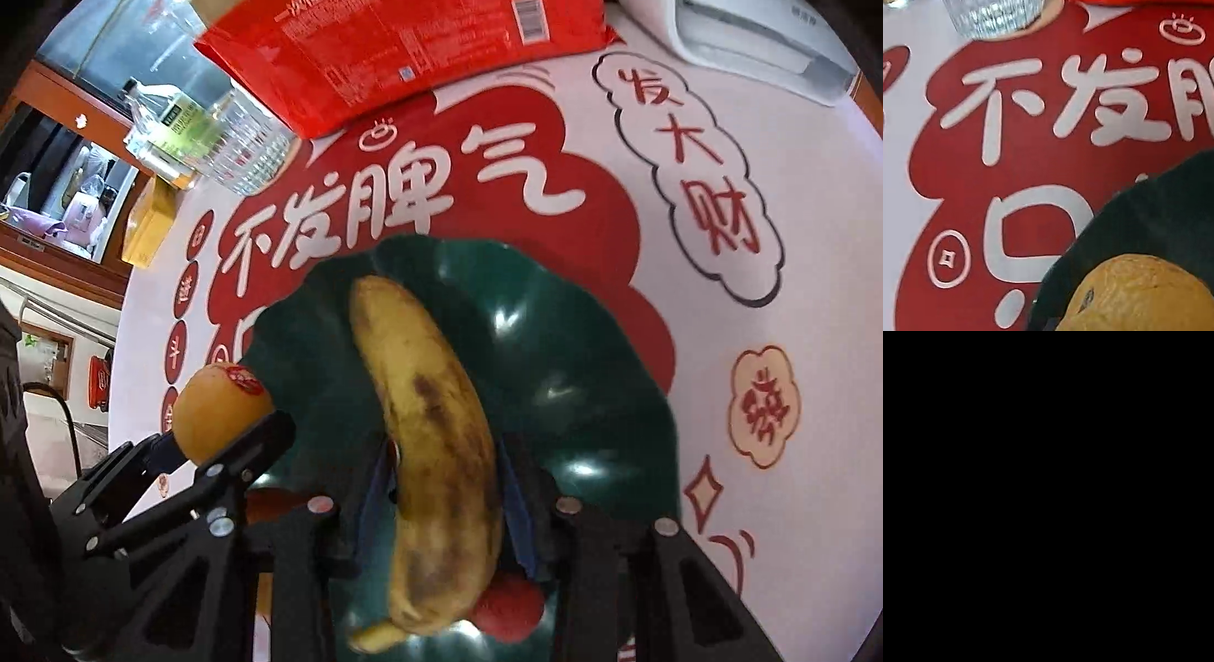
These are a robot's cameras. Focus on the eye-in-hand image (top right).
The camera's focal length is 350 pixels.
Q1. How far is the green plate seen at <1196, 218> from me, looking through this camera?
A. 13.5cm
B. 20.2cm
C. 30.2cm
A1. A. 13.5cm

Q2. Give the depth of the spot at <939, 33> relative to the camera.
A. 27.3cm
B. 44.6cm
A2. A. 27.3cm

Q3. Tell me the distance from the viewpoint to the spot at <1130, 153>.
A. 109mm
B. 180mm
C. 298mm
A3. B. 180mm

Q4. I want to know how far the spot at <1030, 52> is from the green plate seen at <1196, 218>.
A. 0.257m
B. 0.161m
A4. B. 0.161m

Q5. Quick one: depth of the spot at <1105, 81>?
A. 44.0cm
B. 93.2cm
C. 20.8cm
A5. C. 20.8cm

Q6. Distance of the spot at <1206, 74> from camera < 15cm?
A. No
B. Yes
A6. A. No

